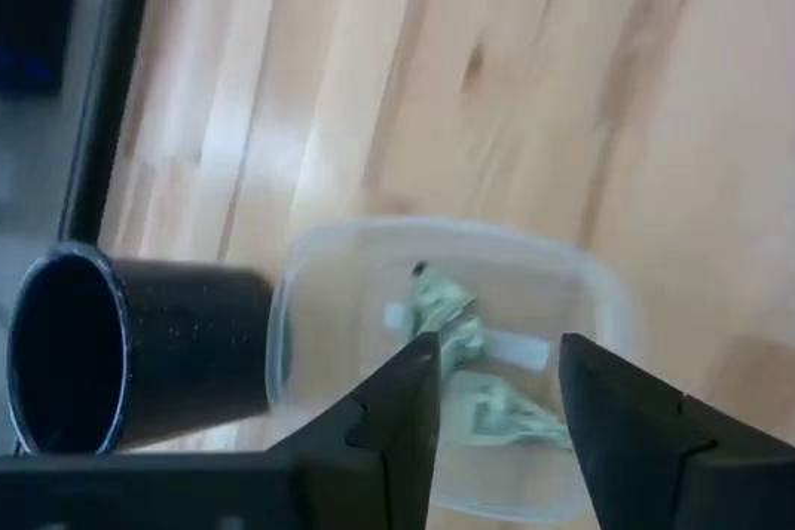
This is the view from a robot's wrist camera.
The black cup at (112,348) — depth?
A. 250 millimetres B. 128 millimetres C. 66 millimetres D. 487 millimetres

A

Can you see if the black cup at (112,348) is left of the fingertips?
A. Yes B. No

A

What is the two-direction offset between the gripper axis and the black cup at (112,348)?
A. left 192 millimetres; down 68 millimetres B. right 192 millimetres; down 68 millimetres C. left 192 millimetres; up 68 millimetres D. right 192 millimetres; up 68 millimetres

A

